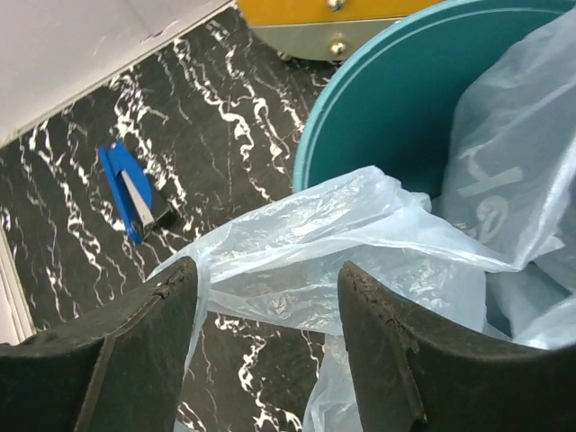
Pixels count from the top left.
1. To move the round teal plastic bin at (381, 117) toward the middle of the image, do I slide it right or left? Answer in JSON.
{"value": "left"}
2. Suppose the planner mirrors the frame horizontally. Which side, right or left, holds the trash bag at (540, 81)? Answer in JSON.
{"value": "left"}
